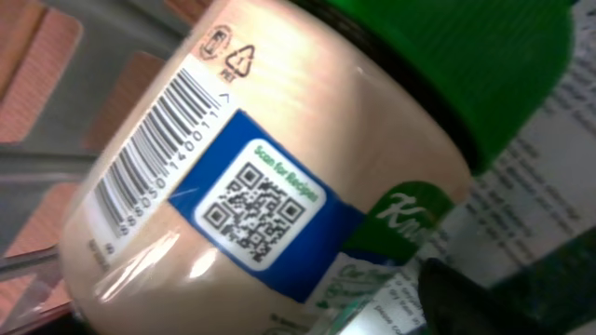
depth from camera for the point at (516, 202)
84 mm
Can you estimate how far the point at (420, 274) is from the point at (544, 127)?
55 mm
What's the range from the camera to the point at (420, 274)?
94 mm
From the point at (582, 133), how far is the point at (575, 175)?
11 mm
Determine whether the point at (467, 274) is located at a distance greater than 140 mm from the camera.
no
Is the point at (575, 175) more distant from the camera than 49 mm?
yes
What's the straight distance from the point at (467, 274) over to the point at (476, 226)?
15 mm
